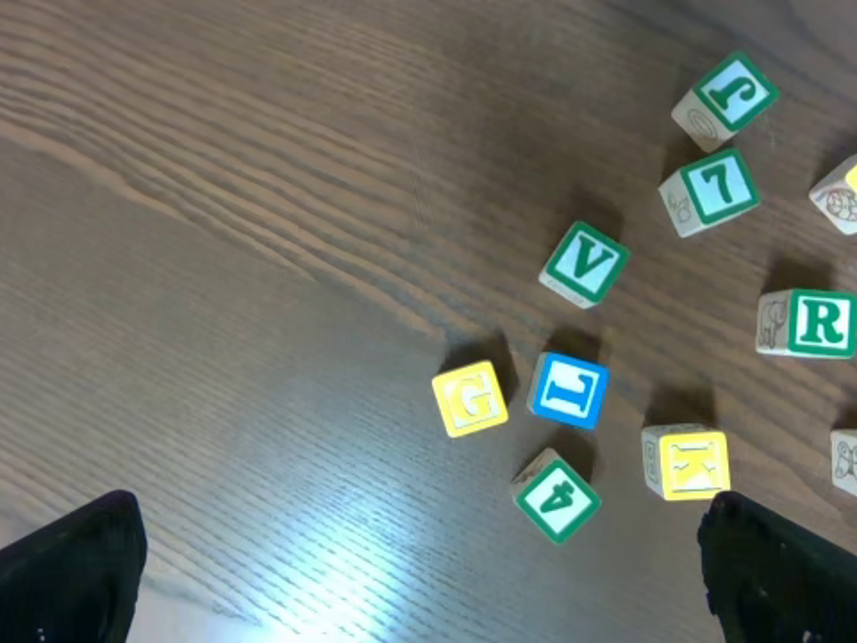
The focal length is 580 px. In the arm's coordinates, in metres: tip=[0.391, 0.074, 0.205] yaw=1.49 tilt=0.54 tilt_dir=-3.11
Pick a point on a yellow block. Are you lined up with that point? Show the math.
Yellow block: at (466, 386)
Going straight down, the gripper lands at: (440, 422)
Error right in the image ≈ 0.012 m
Error up in the image ≈ 0.017 m
Image right, in the arm's axes = (cos(yaw), sin(yaw)) = (cos(1.49), sin(1.49)) = (0.081, 0.997)
Image up, in the arm's axes = (-sin(yaw), cos(yaw)) = (-0.997, 0.081)
Move = error right · image right + error up · image up = 0.012 · (0.081, 0.997) + 0.017 · (-0.997, 0.081) = (-0.016, 0.013) m
Goal = tip + move = (0.391, 0.074) + (-0.016, 0.013) = (0.375, 0.087) m
Distance to move = √((-0.016)² + 0.013²) = 0.021 m
Lined up (within 0.02 m)? 0.021 ≥ 0.02, so no
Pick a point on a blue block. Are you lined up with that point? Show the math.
Blue block: at (568, 384)
Going straight down, the gripper lands at: (440, 422)
Error right in the image ≈ 0.060 m
Error up in the image ≈ 0.018 m
Image right, in the arm's axes = (cos(yaw), sin(yaw)) = (cos(1.49), sin(1.49)) = (0.081, 0.997)
Image up, in the arm's axes = (-sin(yaw), cos(yaw)) = (-0.997, 0.081)
Move = error right · image right + error up · image up = 0.060 · (0.081, 0.997) + 0.018 · (-0.997, 0.081) = (-0.013, 0.061) m
Goal = tip + move = (0.391, 0.074) + (-0.013, 0.061) = (0.378, 0.135) m
Distance to move = √((-0.013)² + 0.061²) = 0.062 m
Lined up (within 0.02 m)? 0.062 ≥ 0.02, so no
